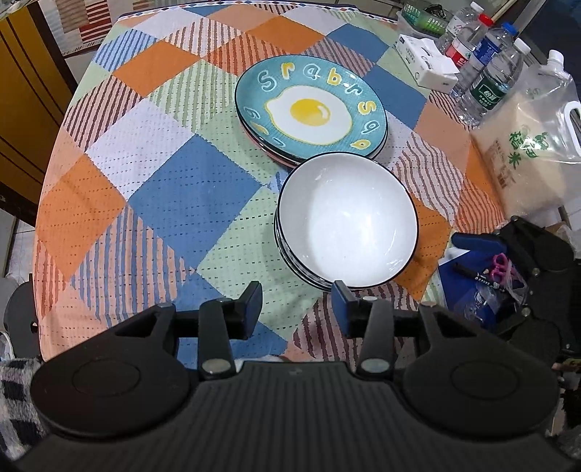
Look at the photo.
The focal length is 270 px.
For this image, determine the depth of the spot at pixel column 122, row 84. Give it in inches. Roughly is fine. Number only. 13
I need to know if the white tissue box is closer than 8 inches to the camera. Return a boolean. false
